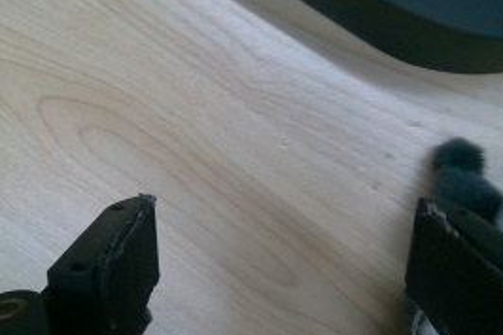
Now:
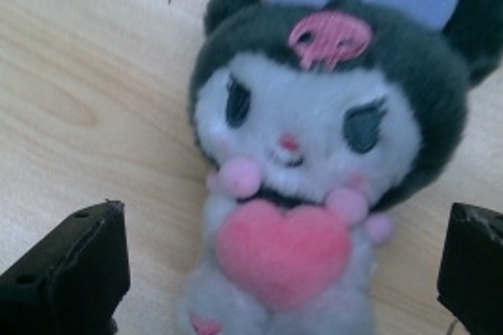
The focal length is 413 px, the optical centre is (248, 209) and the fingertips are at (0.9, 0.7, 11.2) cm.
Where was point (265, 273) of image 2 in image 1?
out of view
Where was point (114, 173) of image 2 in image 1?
[303, 330]
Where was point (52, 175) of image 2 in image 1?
[246, 322]
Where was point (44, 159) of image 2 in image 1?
[243, 308]
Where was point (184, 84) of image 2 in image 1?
[377, 261]
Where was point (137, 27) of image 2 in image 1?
[343, 205]
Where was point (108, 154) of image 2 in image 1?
[300, 313]
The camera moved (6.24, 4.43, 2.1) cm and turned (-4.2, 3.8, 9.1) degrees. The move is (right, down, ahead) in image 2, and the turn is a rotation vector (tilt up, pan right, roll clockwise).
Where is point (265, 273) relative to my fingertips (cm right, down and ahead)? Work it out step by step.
In image 1: out of view, so can't triangulate
Estimated depth ≈ 9.5 cm
Right of the camera = (x - centre x) × depth / focal length = (265 - 248) × 9.5 / 413 = 0.4 cm
Down from the camera = (y - centre y) × depth / focal length = (273 - 209) × 9.5 / 413 = 1.5 cm
Offset = (right, down, depth) - fingertips = (0.4, 1.5, 9.5) - (0.9, 0.7, 11.2) = (-0.5, 0.8, -1.7) cm
Would closing now pinch that exact spot? yes
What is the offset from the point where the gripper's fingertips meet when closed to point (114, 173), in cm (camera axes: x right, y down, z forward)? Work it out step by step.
In image 1: (303, 330)
Lens distortion: small
Corrected for the turn = (303, 330) rotated by (4.2, -3.8, -9.1) degrees = (290, 289)
Shift in x = 290 - 114 = 176 px
Pixels from centre = 290 - 248 = 42 px
Depth = (focal length × move right - pixels from centre × move ahead) / shift = (413 × 6.24 - 42 × 2.1) / 176 = (2577.12 - 88.2) / 176 = 2488.92 / 176 = 14.1 cm
Right of the camera = (x - centre x) × depth / focal length = (114 - 248) × 14.1 / 413 = -4.6 cm
Down from the camera = (y - centre y) × depth / focal length = (173 - 209) × 14.1 / 413 = -1.2 cm
Offset = (right, down, depth) - fingertips = (-4.6, -1.2, 14.1) - (0.9, 0.7, 11.2) = (-5.5, -1.9, 2.9) cm
Would closing now pinch that exact spot? no
